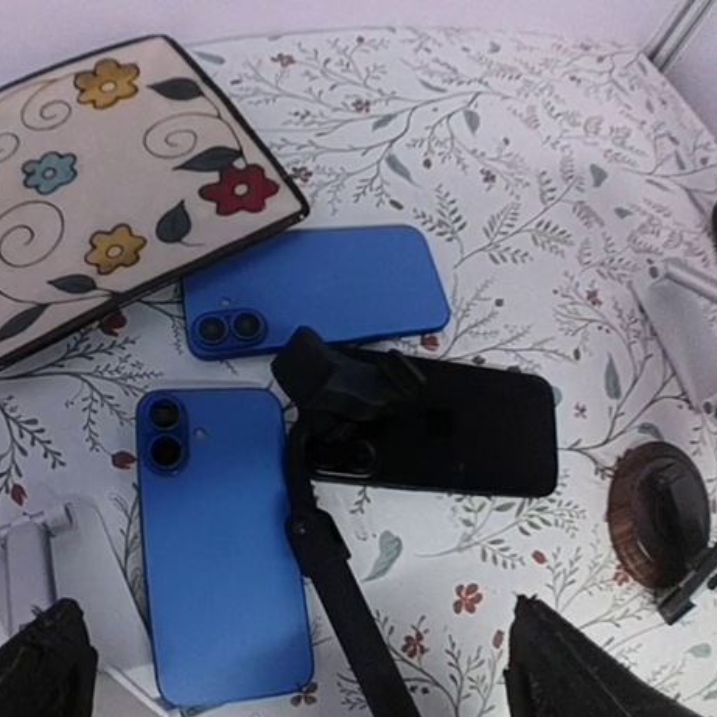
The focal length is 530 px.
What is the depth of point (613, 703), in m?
0.06
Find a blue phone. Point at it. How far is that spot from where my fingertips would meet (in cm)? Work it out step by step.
Where the fingertips would meet: pixel (299, 634), depth ≈ 9.4 cm
Blue phone: pixel (350, 283), depth ≈ 29.1 cm
Forward = object depth − fingertip depth = 29.1 − 9.4 = 19.7 cm
Right of the fingertips ≈ 2.9 cm
Down from the fingertips ≈ -9.7 cm
Total distance = √(forward² + right² + down²) = √(19.7² + 2.9² + (-9.7)²) = 22.1 cm
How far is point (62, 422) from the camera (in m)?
0.25
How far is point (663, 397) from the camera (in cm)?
30.3
